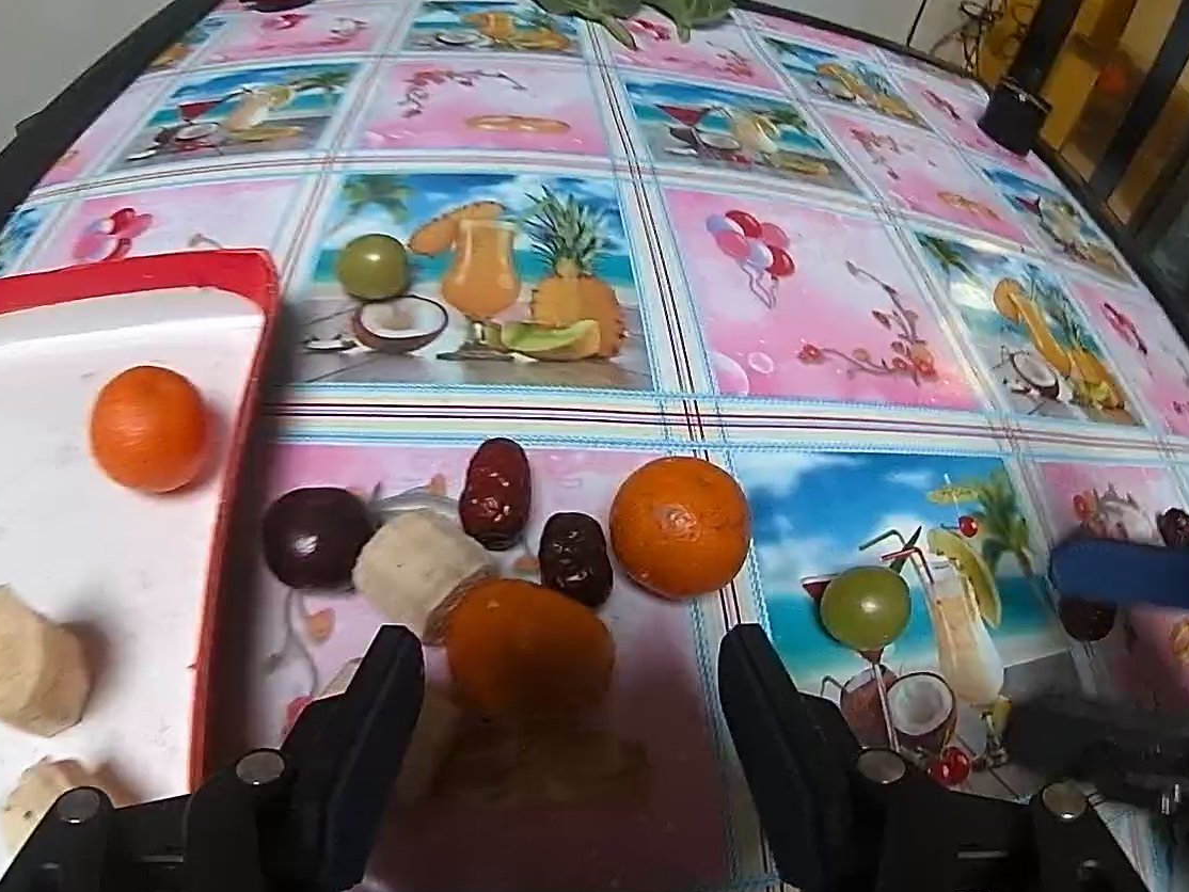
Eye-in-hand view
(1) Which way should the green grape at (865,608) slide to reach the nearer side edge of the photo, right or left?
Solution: right
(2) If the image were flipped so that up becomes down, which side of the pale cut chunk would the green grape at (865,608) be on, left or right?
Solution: right
